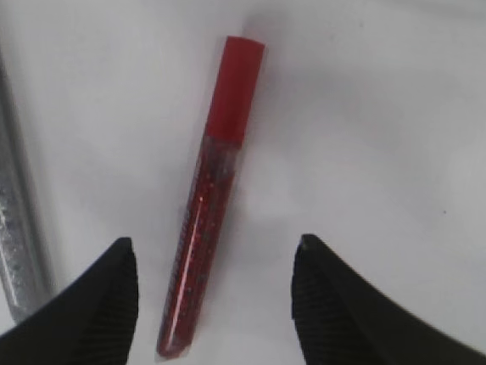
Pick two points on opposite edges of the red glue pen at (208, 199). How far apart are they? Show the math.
Physical size: about 1.3 cm
Endpoints: (190, 195), (226, 203)
Apparent size = sqrt((226 - 190)^2 + (203 - 195)^2) = 37 px
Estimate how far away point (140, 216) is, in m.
0.161
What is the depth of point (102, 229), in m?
0.164
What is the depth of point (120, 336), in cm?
10.0
